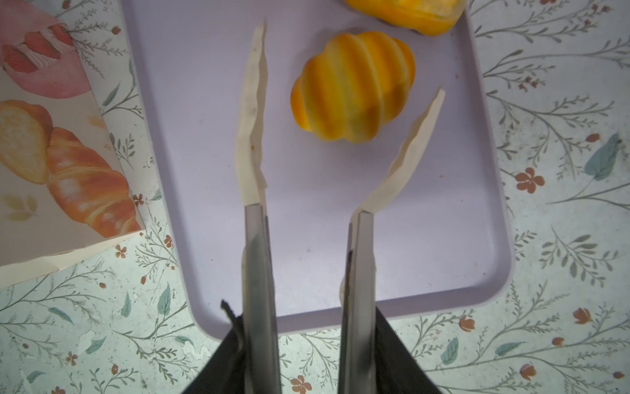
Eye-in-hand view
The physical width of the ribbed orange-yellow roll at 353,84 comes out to 7.1 cm.
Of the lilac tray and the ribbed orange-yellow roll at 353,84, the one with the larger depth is the lilac tray.
